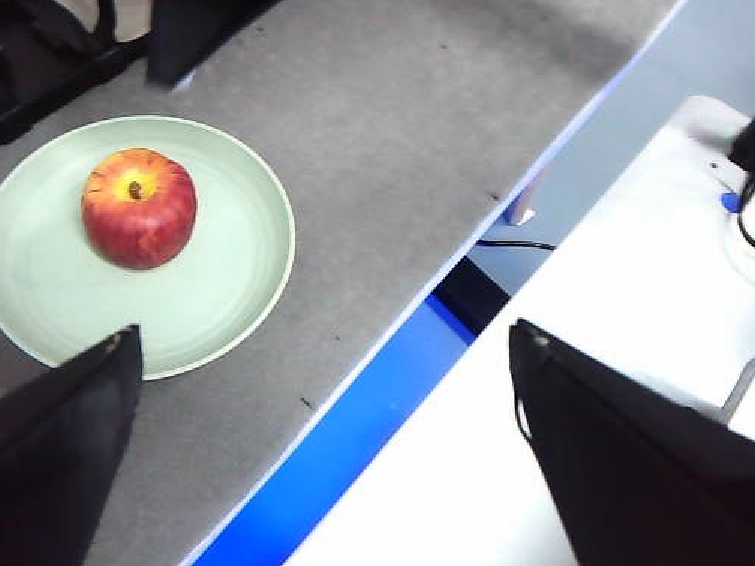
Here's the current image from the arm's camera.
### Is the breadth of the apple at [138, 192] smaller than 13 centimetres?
yes

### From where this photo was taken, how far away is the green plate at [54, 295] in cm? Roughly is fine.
44 centimetres

